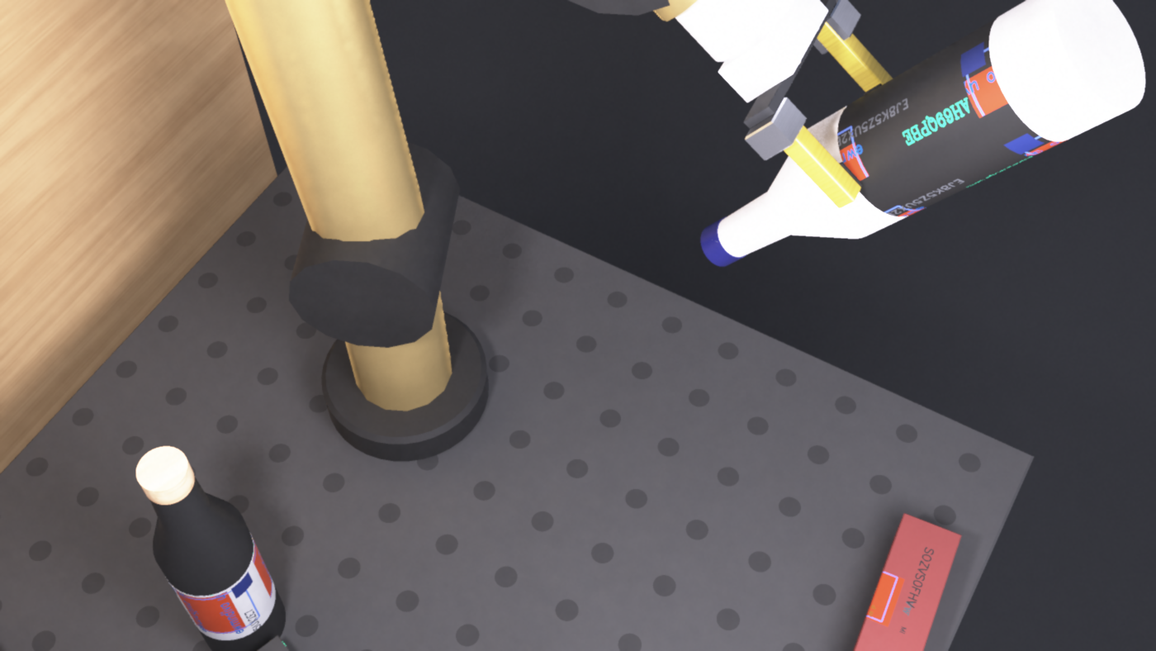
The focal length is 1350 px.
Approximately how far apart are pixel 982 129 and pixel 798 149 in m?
0.101

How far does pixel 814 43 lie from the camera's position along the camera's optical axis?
82.4 centimetres

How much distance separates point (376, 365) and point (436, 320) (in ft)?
0.185

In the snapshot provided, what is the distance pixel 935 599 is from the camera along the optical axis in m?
0.951

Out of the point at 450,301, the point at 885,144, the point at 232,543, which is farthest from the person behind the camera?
the point at 450,301

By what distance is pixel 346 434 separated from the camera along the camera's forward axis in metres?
1.053

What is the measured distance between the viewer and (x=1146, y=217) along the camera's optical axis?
2.174 meters

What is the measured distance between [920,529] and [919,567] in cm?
3.0

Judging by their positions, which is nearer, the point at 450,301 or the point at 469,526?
the point at 469,526

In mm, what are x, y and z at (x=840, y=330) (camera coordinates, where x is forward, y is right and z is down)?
(2053, 399, 8)

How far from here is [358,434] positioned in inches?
40.86

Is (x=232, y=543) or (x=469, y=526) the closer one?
(x=232, y=543)

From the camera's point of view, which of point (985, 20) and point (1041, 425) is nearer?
point (1041, 425)

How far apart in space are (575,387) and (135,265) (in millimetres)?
446

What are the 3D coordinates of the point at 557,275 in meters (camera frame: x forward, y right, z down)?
(1.163, -0.017, -0.043)

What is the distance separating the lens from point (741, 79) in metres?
0.772

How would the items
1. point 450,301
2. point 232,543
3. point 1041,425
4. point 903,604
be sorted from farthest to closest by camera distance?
1. point 1041,425
2. point 450,301
3. point 903,604
4. point 232,543

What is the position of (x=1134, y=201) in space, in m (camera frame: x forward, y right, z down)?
(2.194, 0.905, -0.202)

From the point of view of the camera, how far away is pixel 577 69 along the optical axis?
2.376m

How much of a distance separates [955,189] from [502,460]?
0.440 meters

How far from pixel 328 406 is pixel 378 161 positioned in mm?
289

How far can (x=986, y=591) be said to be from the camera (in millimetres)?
1809

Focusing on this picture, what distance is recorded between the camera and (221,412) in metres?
1.087
